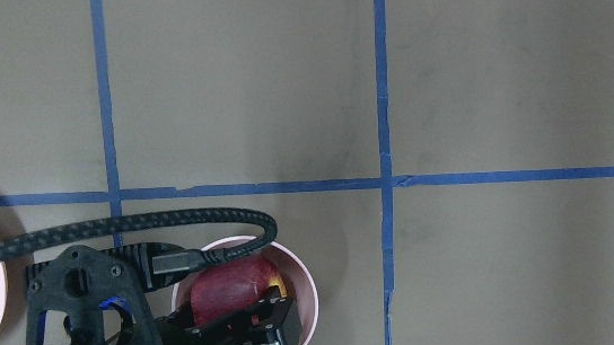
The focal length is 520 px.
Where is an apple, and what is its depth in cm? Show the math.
Pixel: (229, 288)
Endpoints: (190, 302), (277, 270)
Size in the image = √((277 - 190)² + (302 - 270)²) = 93 px
Actual size ≈ 7.4 cm
Distance = focal length · actual size / size in the image = 520 · 7.4 / 93 = 41.4 cm
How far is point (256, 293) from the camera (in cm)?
41.0
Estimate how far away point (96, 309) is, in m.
0.252
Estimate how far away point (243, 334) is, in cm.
32.3
